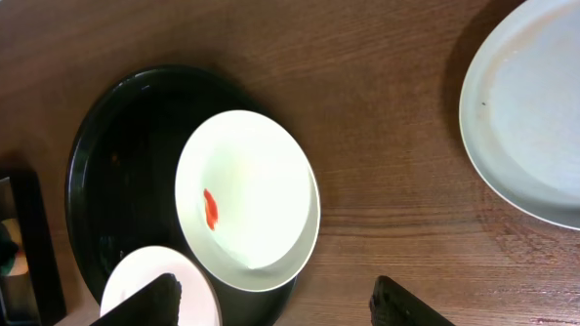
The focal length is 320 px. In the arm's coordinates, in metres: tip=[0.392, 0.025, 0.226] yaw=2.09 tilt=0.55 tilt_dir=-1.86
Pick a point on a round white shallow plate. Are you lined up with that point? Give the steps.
Round white shallow plate: pixel (524, 94)
Where the gripper would land: (368, 200)
Offset right in the image ≈ 0.123 m
Offset up in the image ≈ 0.094 m
Image right, in the arm's axes = (cos(yaw), sin(yaw)) = (cos(2.09), sin(2.09)) = (-0.496, 0.868)
Image up, in the arm's axes = (-sin(yaw), cos(yaw)) = (-0.868, -0.496)
Move = offset right * image right + offset up * image up = 0.123 * (-0.496, 0.868) + 0.094 * (-0.868, -0.496) = (-0.143, 0.060) m
New position = tip + move = (0.392, 0.025) + (-0.143, 0.060) = (0.249, 0.085) m
Length of the move = sqrt((-0.143)^2 + 0.060^2) = 0.155 m
Lined up (within 0.02 m)? 0.155 >= 0.02, so no
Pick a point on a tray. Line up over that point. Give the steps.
Tray: pixel (143, 120)
Where the gripper would land: (368, 200)
Offset right in the image ≈ -0.287 m
Offset up in the image ≈ 0.092 m
Image right, in the arm's axes = (cos(yaw), sin(yaw)) = (cos(2.09), sin(2.09)) = (-0.496, 0.868)
Image up, in the arm's axes = (-sin(yaw), cos(yaw)) = (-0.868, -0.496)
Move = offset right * image right + offset up * image up = -0.287 * (-0.496, 0.868) + 0.092 * (-0.868, -0.496) = (0.062, -0.295) m
New position = tip + move = (0.392, 0.025) + (0.062, -0.295) = (0.454, -0.270) m
Length of the move = sqrt(0.062^2 + (-0.295)^2) = 0.301 m
Lined up to begin with (within 0.02 m)? 0.301 >= 0.02, so no
